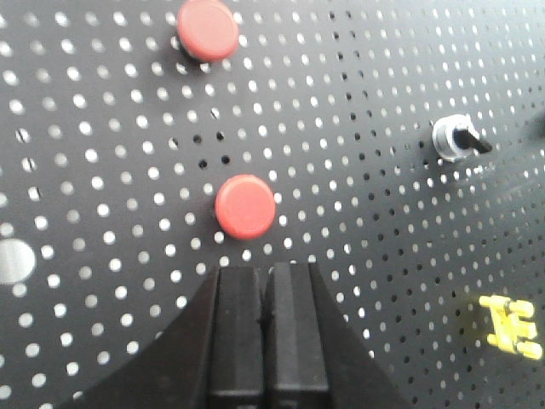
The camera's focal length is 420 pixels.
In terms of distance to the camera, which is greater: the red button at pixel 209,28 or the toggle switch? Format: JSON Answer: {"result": "toggle switch"}
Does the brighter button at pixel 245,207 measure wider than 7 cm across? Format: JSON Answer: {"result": false}
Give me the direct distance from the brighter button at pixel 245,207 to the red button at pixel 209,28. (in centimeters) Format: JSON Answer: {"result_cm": 10.8}
